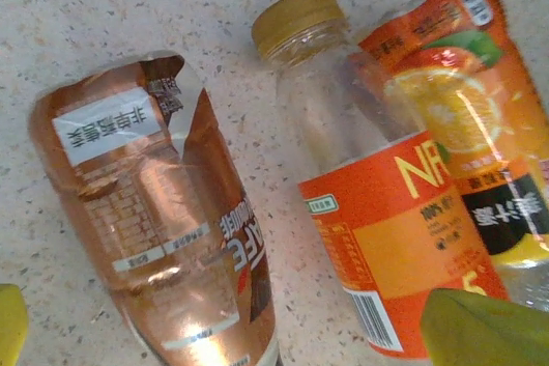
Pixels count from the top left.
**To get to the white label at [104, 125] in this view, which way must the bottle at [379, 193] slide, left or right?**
left

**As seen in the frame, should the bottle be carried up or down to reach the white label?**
up

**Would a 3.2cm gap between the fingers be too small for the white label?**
nope

